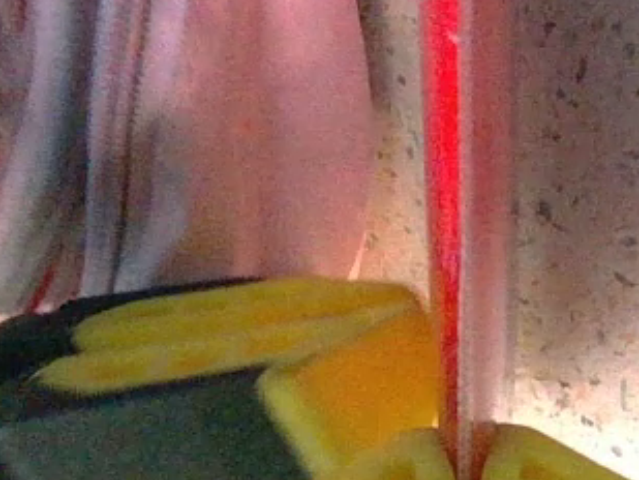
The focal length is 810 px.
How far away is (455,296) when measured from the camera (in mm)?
86

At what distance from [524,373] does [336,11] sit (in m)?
0.088

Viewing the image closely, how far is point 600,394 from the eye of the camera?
0.150 meters

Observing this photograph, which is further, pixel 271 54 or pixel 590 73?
pixel 271 54

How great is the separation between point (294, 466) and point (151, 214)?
77mm

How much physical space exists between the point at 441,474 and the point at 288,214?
0.365 feet

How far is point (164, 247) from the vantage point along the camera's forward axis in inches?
7.00

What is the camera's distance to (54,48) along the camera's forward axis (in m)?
0.186

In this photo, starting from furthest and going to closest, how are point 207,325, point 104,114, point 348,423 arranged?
point 104,114 → point 207,325 → point 348,423

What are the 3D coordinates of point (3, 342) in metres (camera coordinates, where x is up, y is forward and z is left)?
(-0.017, 0.152, 0.053)

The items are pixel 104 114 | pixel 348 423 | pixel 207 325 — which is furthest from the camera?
pixel 104 114

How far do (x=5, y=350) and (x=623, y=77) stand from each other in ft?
0.383

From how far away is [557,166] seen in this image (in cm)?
14.9

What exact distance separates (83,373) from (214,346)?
19 mm

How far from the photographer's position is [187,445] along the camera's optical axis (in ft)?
0.385

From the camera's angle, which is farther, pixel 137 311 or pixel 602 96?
pixel 137 311

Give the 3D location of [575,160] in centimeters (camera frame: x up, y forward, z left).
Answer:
(1.5, 14.5, -4.7)

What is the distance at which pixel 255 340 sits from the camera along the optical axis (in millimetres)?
133

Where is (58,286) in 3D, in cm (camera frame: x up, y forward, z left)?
(-1.0, 20.6, 6.0)

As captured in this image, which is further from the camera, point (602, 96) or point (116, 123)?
point (116, 123)

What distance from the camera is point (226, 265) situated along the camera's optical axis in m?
0.182

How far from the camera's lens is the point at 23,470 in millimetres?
117
